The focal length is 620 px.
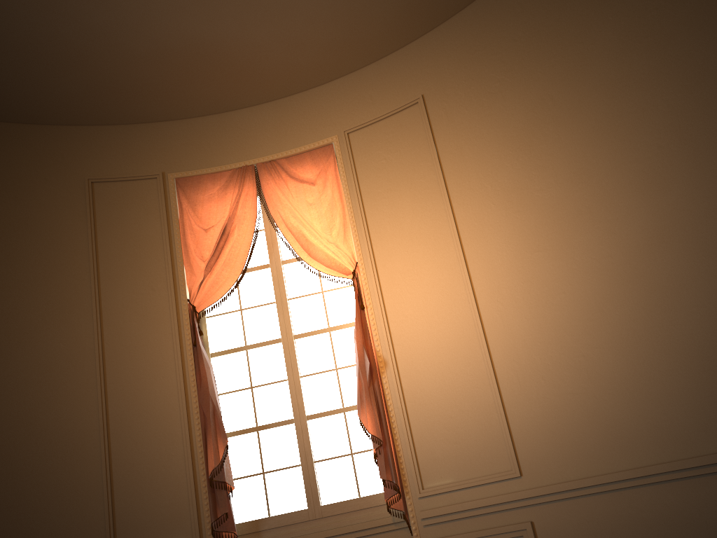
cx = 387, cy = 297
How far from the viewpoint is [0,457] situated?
3945mm

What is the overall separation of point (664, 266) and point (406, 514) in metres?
2.21

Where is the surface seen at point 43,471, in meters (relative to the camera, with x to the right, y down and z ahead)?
(-2.22, 1.13, 4.02)

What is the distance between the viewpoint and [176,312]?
15.0 ft

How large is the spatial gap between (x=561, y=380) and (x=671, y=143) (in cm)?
149

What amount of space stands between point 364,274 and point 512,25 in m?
2.01

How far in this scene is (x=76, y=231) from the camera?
4.64 metres

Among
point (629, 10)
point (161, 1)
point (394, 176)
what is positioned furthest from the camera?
point (394, 176)

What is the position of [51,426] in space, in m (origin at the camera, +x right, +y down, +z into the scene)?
(-2.23, 0.85, 4.12)

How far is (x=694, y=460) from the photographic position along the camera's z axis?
3.21m

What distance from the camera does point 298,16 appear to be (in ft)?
14.2

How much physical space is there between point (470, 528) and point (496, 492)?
0.94 feet

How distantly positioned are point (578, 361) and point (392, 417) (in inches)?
51.1

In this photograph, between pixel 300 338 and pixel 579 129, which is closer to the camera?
pixel 579 129

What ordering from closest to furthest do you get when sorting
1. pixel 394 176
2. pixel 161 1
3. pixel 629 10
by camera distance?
pixel 629 10 → pixel 161 1 → pixel 394 176

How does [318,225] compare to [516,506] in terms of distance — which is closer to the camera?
[516,506]

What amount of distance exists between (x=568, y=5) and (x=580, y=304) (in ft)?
6.31

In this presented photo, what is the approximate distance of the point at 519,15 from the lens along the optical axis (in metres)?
4.26

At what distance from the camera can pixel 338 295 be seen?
4.82m

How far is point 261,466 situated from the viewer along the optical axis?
4483mm

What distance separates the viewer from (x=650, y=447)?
3411mm

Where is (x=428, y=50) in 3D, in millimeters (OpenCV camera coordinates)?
(317, -1879, 4715)

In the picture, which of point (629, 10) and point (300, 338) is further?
point (300, 338)
